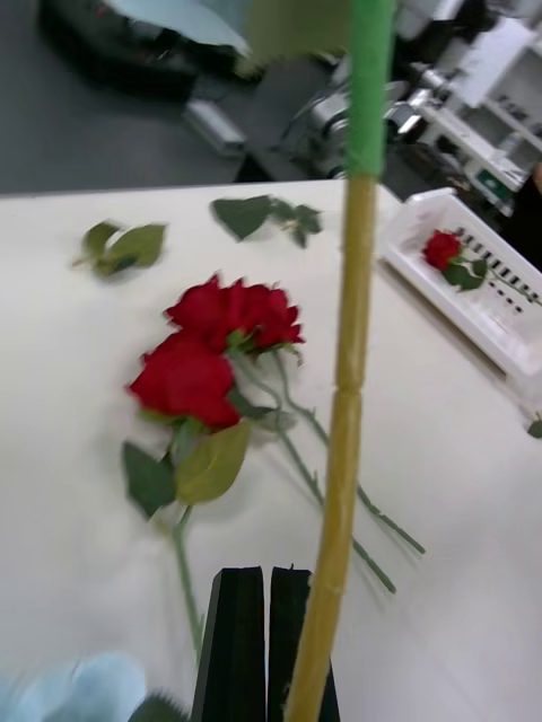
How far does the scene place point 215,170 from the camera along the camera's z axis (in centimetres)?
239.1

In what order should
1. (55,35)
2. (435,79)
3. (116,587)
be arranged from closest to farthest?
(116,587) → (435,79) → (55,35)

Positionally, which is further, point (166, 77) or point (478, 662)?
point (166, 77)

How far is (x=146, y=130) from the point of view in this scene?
7.554 ft

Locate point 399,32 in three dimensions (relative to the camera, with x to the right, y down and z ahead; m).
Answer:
(0.581, -1.470, 1.950)

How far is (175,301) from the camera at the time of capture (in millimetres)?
465

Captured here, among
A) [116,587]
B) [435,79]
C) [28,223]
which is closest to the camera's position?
[116,587]

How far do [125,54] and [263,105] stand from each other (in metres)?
1.46

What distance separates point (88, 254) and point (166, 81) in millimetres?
2614

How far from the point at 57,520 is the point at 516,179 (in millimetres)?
3002

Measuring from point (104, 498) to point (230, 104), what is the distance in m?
3.47

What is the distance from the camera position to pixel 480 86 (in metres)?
2.56

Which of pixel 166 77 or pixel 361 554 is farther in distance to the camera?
pixel 166 77

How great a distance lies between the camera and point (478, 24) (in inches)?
69.72

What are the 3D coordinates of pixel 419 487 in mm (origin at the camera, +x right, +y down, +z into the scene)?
(161, 136, 472)

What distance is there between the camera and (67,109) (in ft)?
6.76

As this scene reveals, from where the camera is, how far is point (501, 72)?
2.51 m

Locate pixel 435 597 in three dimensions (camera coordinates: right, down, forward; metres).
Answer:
(0.149, 0.211, 0.392)

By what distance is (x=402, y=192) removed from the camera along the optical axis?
4001 mm

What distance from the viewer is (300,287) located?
60.9 cm

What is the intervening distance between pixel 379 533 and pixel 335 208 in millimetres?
642

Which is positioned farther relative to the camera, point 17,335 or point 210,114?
point 210,114

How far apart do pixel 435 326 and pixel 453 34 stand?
1.77 meters
